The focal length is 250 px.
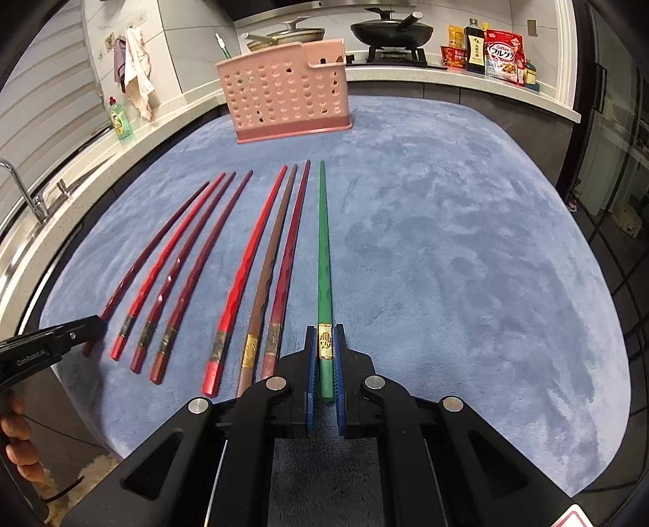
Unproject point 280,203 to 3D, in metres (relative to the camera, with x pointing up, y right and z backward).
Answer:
(0.063, -0.042, -0.221)

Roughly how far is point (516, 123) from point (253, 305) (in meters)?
0.954

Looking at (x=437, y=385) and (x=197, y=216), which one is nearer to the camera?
(x=437, y=385)

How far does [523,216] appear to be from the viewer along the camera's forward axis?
0.578ft

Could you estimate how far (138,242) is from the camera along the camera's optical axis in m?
0.222

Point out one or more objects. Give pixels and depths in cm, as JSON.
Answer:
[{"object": "green chopstick", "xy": [324, 260], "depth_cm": 16.7}, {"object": "blue mat", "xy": [466, 263], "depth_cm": 15.4}, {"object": "pink perforated holder", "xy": [283, 97], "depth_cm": 28.7}]

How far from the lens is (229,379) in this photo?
0.125m

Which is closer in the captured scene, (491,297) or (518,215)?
(491,297)

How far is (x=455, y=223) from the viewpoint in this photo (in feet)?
0.586

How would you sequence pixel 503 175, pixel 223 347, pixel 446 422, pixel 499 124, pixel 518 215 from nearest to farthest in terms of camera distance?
1. pixel 446 422
2. pixel 223 347
3. pixel 518 215
4. pixel 503 175
5. pixel 499 124

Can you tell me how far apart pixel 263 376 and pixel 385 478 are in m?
0.090

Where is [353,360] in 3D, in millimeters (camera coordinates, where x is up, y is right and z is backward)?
(-32, 10, -89)

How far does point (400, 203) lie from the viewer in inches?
7.90

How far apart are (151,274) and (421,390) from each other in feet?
0.721

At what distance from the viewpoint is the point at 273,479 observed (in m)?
0.088

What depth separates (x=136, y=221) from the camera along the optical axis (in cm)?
25.4

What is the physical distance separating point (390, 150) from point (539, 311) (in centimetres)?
23.5

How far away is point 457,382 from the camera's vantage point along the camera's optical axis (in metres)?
0.108
